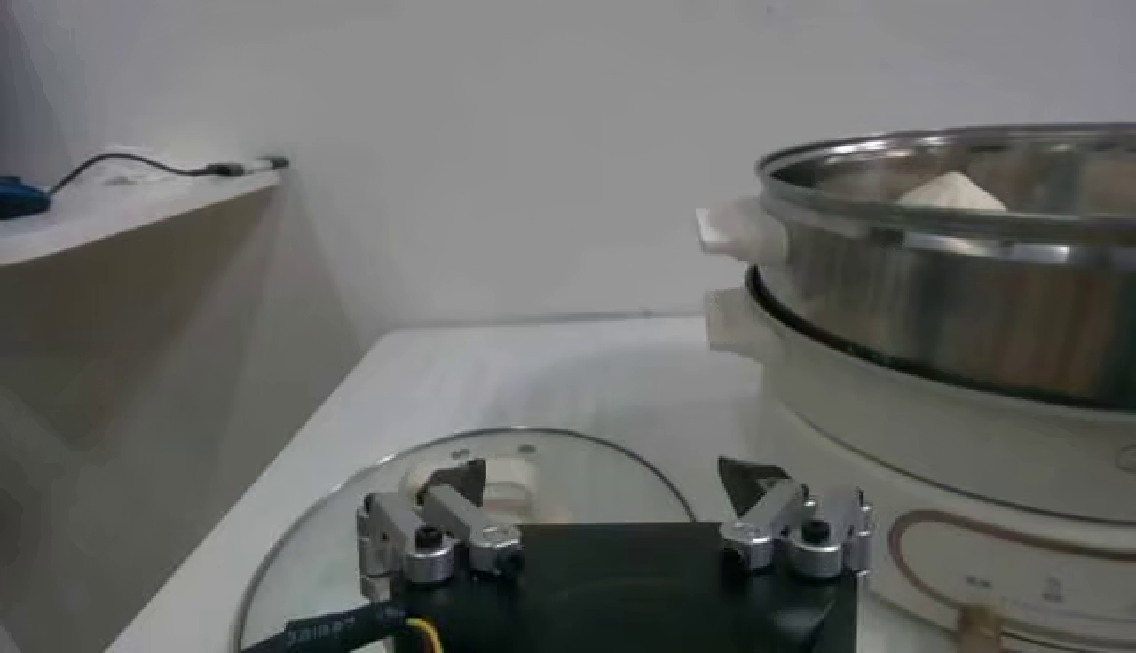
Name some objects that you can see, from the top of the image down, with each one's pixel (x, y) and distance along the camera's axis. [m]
blue device: [16, 197], 0.465 m
stainless steel steamer pot: [1037, 300], 0.214 m
glass pot lid: [533, 476], 0.349 m
white electric cooker: [1019, 513], 0.253 m

